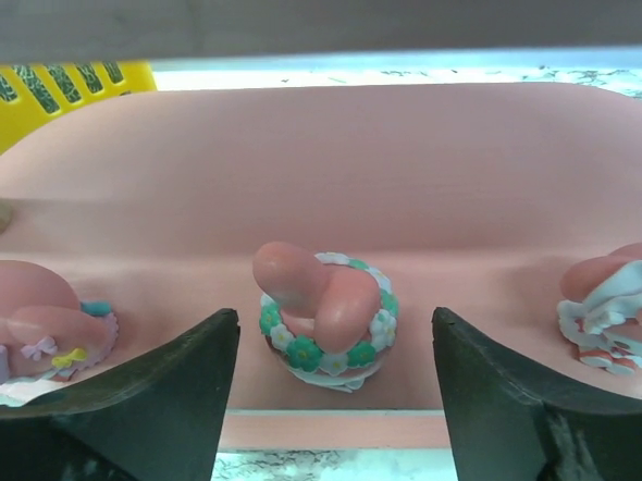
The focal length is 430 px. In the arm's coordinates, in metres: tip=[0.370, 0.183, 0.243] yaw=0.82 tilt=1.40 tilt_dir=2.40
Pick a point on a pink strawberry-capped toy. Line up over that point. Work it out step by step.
Pink strawberry-capped toy: at (627, 312)
Going straight down, the gripper lands at: (333, 320)
Offset right in the picture ≈ 0.090 m
Offset up in the picture ≈ -0.007 m
Picture right, in the arm's axes = (cos(yaw), sin(yaw)) = (cos(0.82), sin(0.82)) = (0.682, 0.731)
Picture up, in the arm's axes = (-sin(yaw), cos(yaw)) = (-0.731, 0.682)
Move = offset right × picture right + offset up × picture up = 0.090 × (0.682, 0.731) + (-0.007) × (-0.731, 0.682) = (0.066, 0.061) m
Goal = tip + move = (0.370, 0.183) + (0.066, 0.061) = (0.436, 0.244) m
Length of the move = √(0.066² + 0.061²) = 0.090 m
Lined up before moving (within 0.02 m)? 0.090 ≥ 0.02, so no
